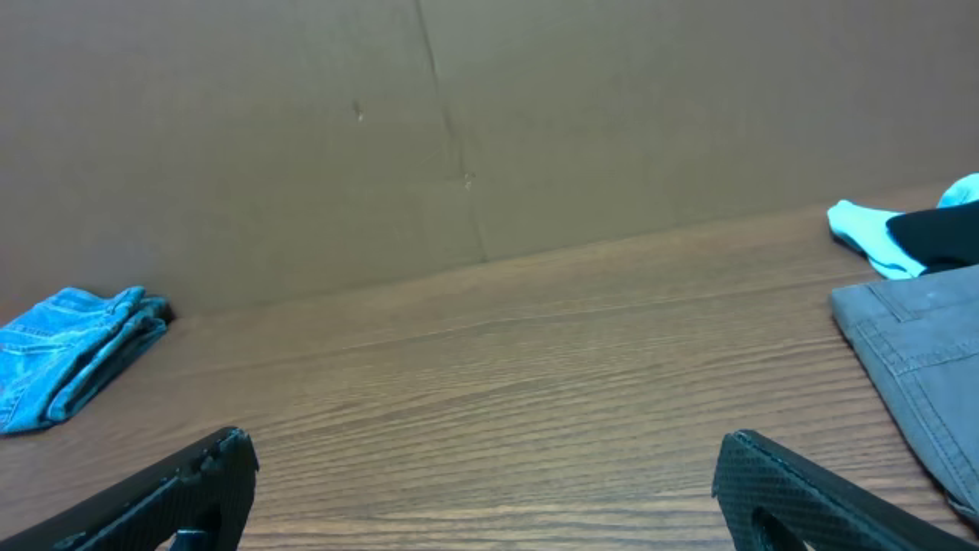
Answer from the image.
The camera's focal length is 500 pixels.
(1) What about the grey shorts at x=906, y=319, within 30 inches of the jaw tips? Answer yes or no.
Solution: yes
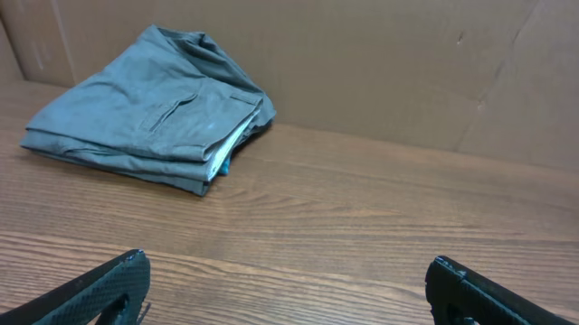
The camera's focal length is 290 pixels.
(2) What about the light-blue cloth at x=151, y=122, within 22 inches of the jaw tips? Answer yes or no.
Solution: yes
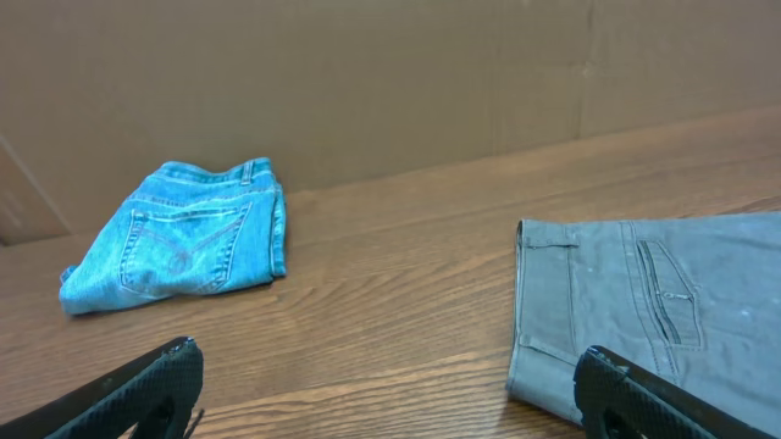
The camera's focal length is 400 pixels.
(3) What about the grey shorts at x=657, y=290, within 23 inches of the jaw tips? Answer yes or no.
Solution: yes
